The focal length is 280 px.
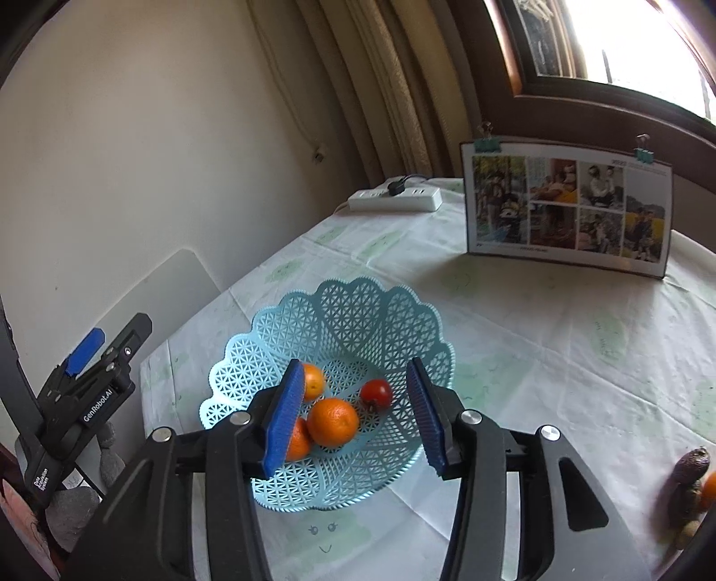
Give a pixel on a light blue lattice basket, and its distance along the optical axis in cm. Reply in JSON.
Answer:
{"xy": [349, 309], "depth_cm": 28.1}

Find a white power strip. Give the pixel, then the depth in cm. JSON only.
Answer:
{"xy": [396, 199], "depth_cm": 48.2}

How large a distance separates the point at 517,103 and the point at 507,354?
67.9cm

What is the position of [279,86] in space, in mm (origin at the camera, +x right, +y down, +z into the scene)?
(-225, -612, 618)

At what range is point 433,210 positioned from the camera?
1.489 ft

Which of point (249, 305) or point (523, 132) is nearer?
point (249, 305)

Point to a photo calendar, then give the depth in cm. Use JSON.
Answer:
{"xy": [568, 210], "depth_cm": 23.7}

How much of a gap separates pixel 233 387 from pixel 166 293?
574mm

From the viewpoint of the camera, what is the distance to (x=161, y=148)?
0.503 meters

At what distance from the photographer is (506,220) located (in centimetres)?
29.1

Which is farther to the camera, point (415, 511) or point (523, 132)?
point (523, 132)

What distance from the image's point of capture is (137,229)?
0.540 metres

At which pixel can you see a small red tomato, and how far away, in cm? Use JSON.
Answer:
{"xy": [376, 393], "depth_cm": 20.6}

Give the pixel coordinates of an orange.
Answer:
[709, 490]

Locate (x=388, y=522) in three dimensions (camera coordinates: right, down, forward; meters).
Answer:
(0.023, 0.160, 0.143)

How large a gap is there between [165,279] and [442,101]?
2.891 ft

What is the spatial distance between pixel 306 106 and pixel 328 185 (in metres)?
0.275

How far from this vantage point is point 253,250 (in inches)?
30.48

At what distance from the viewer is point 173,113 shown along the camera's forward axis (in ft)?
1.580

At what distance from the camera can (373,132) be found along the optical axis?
2.409ft

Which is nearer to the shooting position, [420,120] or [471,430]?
[471,430]

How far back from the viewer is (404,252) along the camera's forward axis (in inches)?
15.13
